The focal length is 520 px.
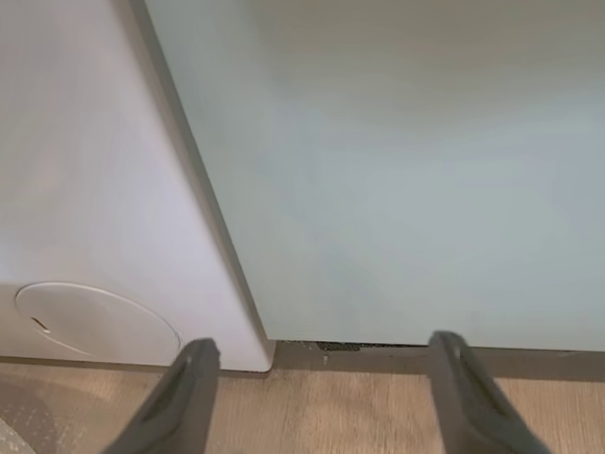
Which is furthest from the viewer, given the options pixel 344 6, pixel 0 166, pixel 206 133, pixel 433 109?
pixel 0 166

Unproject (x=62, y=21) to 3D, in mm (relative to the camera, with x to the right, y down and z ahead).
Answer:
(-79, -67, 176)

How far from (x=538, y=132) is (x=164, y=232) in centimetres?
17.3

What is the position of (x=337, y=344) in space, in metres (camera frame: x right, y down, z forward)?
(0.026, 0.089, 0.378)

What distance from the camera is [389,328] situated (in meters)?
0.303

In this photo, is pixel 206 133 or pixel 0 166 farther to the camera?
pixel 0 166

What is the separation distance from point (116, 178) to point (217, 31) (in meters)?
0.090

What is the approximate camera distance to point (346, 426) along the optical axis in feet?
1.203

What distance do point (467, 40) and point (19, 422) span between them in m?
0.427

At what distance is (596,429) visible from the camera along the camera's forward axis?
34.4 centimetres

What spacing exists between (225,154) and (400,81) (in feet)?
0.247

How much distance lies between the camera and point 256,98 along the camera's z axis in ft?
0.624

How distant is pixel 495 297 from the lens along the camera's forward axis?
266 millimetres

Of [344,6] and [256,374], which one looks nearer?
[344,6]

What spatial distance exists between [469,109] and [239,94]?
0.081m

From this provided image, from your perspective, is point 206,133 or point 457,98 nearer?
point 457,98

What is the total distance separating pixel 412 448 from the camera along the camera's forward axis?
351 mm

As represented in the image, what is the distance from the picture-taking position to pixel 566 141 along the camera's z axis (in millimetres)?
186

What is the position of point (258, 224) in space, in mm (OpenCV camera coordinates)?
(-21, 0, 243)

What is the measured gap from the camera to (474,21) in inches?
6.26

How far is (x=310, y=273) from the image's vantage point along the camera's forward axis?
26.9 cm

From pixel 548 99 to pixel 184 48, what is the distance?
12.3 cm

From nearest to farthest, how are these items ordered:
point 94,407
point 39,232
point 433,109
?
point 433,109 → point 39,232 → point 94,407
